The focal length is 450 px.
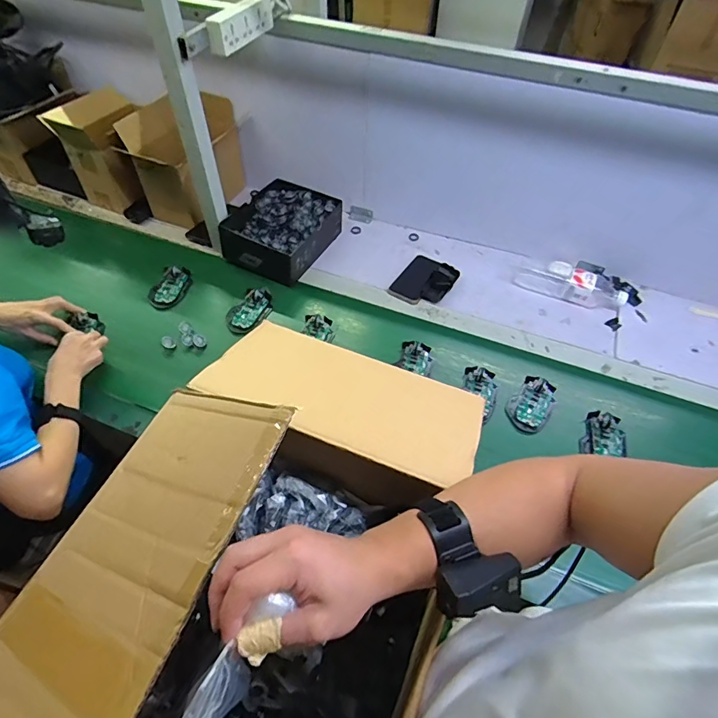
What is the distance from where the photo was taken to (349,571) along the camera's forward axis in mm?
344

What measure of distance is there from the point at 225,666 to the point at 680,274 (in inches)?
42.19

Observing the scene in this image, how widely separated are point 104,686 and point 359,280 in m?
0.807

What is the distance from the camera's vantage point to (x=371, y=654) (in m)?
0.453

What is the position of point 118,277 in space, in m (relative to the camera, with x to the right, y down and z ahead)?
(-0.531, -0.179, 0.991)

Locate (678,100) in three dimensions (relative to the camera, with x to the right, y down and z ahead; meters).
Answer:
(0.509, -0.412, 0.715)

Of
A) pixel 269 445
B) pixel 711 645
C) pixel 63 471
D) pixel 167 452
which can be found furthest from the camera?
pixel 63 471

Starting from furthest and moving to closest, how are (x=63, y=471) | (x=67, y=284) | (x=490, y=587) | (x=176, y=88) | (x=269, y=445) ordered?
(x=67, y=284)
(x=176, y=88)
(x=63, y=471)
(x=269, y=445)
(x=490, y=587)

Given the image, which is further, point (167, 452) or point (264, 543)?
point (167, 452)

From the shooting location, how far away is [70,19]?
3.435 ft

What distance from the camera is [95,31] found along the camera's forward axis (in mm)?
1067

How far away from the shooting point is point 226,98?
102.1 centimetres

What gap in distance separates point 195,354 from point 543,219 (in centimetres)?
79.5

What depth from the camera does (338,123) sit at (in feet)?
3.407

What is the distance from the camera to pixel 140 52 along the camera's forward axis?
43.37 inches

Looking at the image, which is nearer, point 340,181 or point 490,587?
point 490,587

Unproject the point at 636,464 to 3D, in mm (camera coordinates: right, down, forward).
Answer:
(233, 88, 377)

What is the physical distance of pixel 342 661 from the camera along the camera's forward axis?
445 mm

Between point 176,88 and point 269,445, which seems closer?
point 269,445

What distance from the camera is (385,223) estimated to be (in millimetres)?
1136

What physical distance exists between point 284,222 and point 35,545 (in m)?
0.853

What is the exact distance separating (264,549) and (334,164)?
1.007 meters

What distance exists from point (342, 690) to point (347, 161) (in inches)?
41.52
